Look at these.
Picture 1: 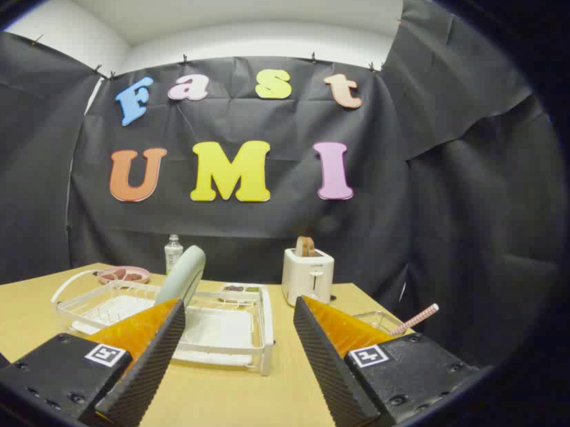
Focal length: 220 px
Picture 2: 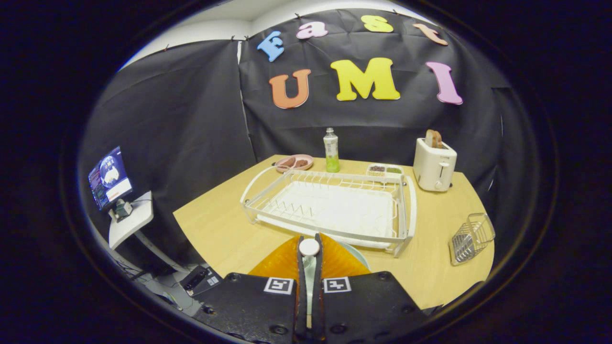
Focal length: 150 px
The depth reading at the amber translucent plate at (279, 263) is 3.5 inches.
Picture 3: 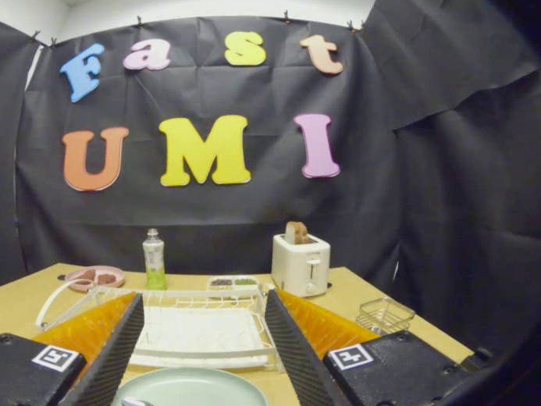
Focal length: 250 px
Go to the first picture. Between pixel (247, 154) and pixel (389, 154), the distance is 27.9 inches.
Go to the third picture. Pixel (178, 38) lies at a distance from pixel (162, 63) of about 7.6 inches.
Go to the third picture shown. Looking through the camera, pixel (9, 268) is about 22.1 inches away.
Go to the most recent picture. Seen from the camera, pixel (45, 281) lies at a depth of 20.7 inches.
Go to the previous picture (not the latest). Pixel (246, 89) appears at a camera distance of 35.6 inches.
